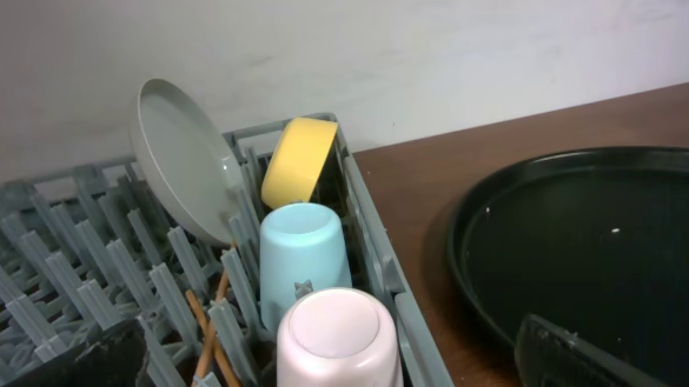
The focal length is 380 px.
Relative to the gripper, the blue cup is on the left.
